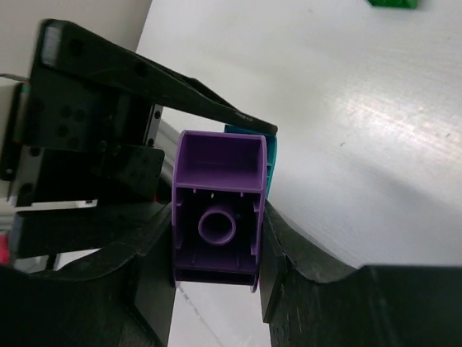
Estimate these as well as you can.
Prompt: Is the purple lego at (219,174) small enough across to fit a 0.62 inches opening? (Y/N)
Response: N

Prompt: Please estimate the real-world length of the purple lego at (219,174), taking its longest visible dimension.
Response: 2.3 inches

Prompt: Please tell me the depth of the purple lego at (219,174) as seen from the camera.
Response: 4.8 inches

